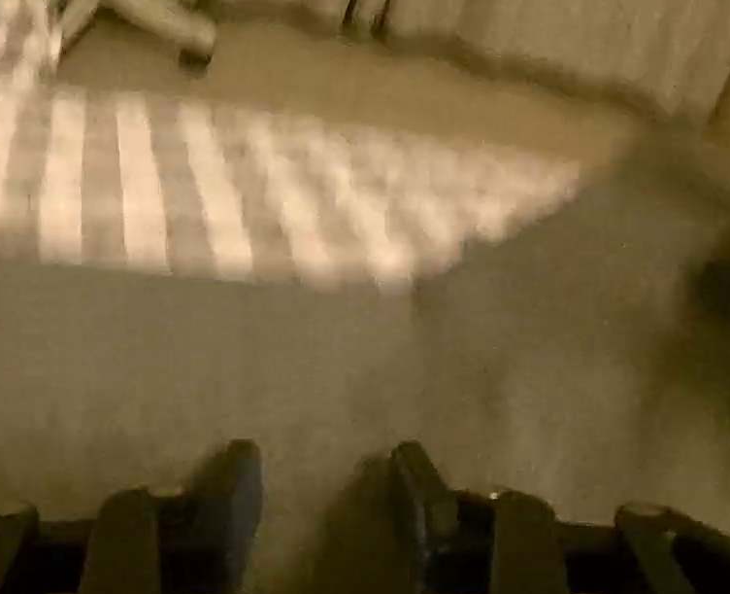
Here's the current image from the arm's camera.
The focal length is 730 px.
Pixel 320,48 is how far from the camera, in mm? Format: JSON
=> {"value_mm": 1703}
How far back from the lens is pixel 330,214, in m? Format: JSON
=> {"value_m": 0.331}
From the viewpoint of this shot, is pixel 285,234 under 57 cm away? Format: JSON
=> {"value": true}
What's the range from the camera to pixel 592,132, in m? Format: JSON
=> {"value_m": 1.810}
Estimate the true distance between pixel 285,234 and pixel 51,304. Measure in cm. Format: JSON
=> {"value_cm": 11.6}
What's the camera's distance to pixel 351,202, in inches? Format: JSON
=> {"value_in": 13.5}
